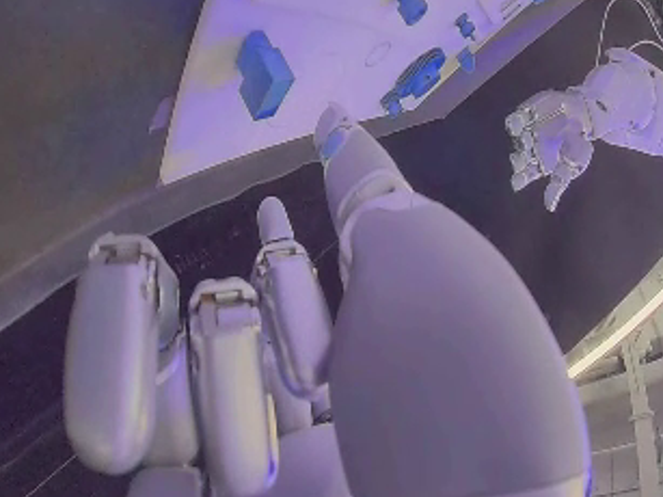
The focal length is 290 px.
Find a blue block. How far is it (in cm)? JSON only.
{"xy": [264, 70], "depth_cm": 10.4}
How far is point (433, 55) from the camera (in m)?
0.26
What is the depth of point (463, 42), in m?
0.30
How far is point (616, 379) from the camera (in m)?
1.92
